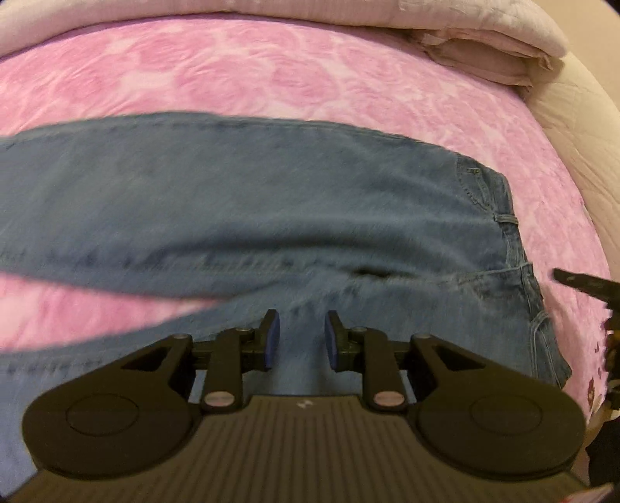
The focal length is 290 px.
Prompt: State how much farther from the camera the pink rose-patterned bed cover at (271, 73) is than the point at (283, 155). Report lengths in m.
Response: 0.058

Prompt: Does the camera see the point at (81, 286) from a shorter distance than the point at (105, 55)? True or false?
Response: True.

Prompt: how far away is the point at (382, 108) from the camera in this shot
Report lengths in m.
Response: 0.358

Prompt: Identify whichever of the point at (245, 450) and the point at (151, 103) lies farther from the camera.
Response: point at (151, 103)

Prompt: What is the depth value of the point at (340, 182), in m?
Response: 0.270

Prompt: Distance, the pink rose-patterned bed cover at (271, 73) to the point at (81, 286), in m?
Response: 0.333

Prompt: The point at (105, 55) is how far from the point at (340, 182), in m?
Response: 0.403

